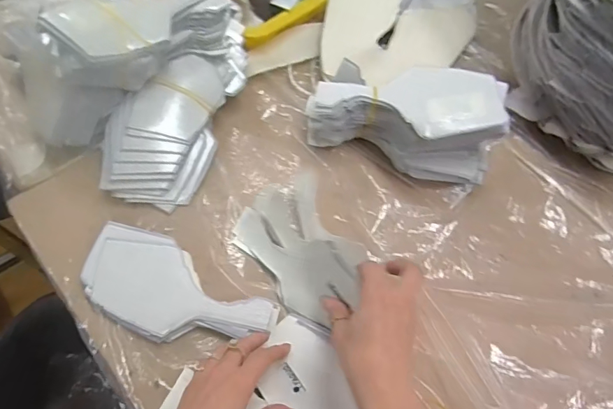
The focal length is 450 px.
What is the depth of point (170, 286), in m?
0.471
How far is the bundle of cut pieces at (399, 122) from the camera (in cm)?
51.9
